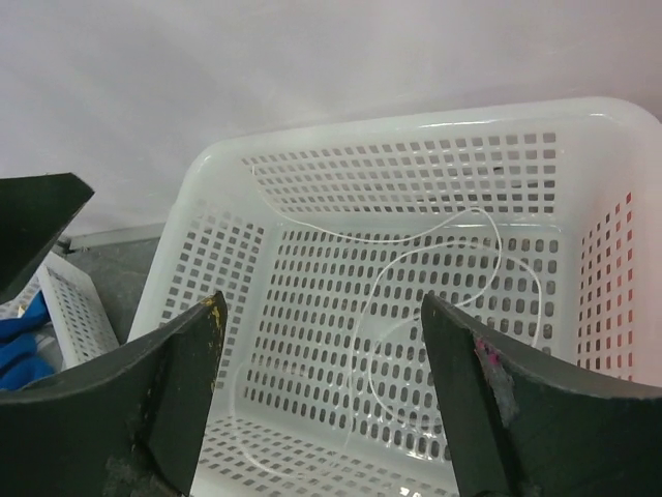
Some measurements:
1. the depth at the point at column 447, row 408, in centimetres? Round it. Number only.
12
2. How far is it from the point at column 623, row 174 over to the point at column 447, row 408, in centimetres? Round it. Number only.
18
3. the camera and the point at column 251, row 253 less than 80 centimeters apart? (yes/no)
yes
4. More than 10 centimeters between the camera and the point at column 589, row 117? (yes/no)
yes
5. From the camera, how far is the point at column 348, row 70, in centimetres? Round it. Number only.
27
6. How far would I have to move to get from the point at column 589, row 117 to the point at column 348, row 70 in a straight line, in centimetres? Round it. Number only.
15
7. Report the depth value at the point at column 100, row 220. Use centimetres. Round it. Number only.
57
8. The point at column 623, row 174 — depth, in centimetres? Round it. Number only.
21
